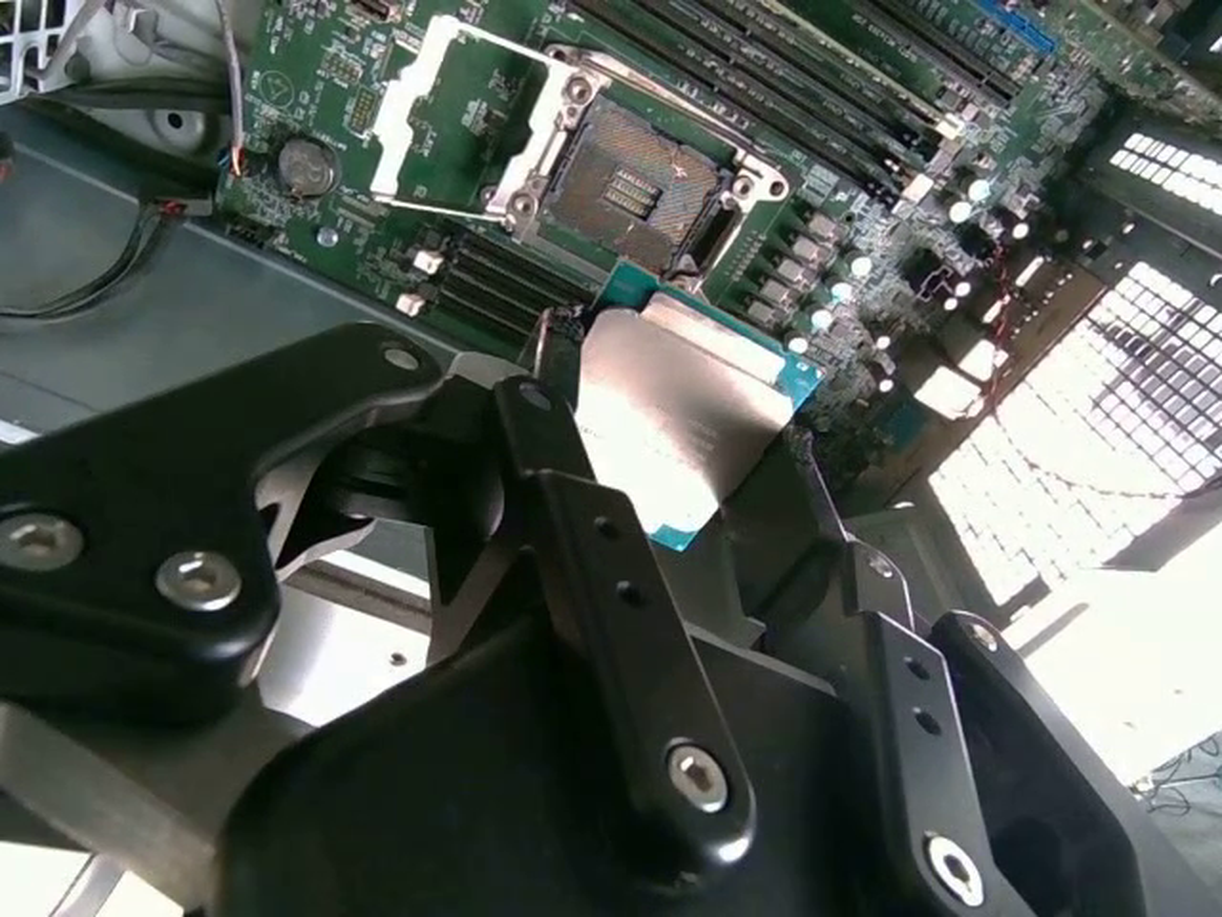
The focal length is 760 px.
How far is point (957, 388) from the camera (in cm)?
30.6
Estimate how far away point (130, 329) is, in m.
0.24
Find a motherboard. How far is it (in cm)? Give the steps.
Position in the image: (821, 167)
Opposite edges: (222, 212), (1037, 212)
Span in the image = 1037 − 222 = 815 px
Physical span ≈ 32.0 cm
Depth = focal length × physical span / span in the image = 760 × 32.0 / 815 = 29.8 cm
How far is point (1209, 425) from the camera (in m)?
0.22
